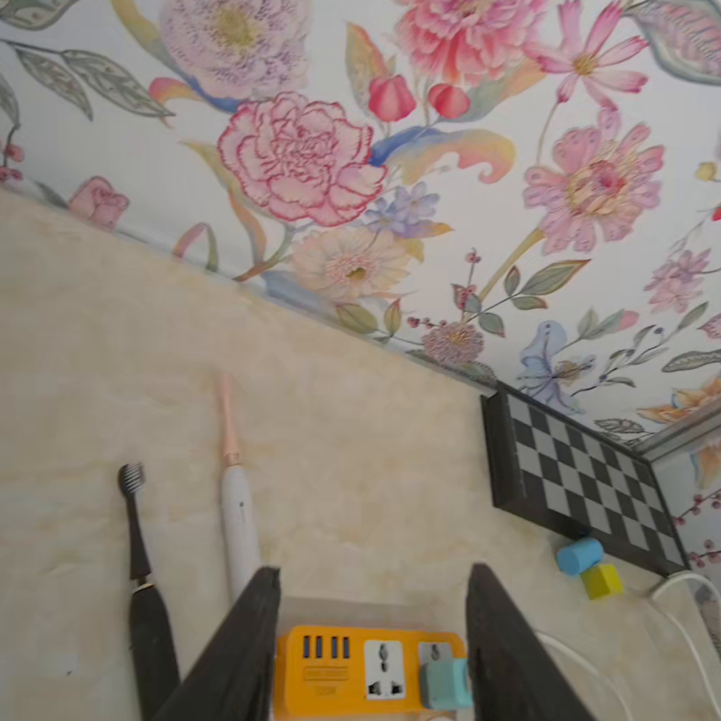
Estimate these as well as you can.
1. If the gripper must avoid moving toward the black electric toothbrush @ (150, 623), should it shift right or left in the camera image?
right
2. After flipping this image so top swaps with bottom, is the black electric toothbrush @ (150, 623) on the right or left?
left
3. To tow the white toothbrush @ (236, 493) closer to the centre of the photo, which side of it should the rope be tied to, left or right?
right
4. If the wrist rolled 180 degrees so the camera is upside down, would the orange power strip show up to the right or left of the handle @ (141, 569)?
left
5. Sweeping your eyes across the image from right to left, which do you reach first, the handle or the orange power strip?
the orange power strip
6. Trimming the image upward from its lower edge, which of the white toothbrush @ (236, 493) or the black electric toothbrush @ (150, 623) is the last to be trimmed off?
the white toothbrush
